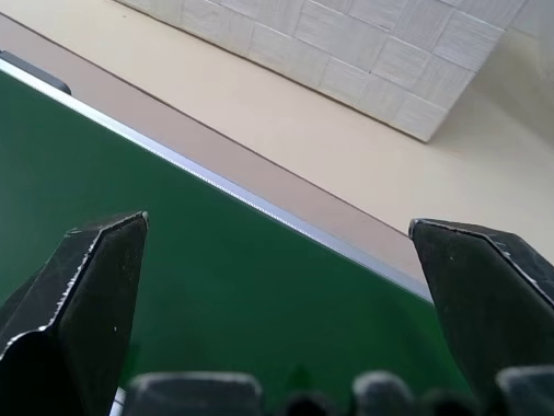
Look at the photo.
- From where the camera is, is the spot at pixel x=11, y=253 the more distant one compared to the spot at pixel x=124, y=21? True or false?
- false
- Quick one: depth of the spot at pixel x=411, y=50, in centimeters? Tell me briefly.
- The spot at pixel x=411, y=50 sits about 24.8 centimetres away.
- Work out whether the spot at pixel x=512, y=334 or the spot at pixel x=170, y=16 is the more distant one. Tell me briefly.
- The spot at pixel x=170, y=16 sits farther back.
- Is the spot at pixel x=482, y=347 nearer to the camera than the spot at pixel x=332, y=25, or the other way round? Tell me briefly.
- the spot at pixel x=482, y=347
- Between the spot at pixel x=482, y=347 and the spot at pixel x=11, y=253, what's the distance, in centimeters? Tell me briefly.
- ~11.6 centimetres
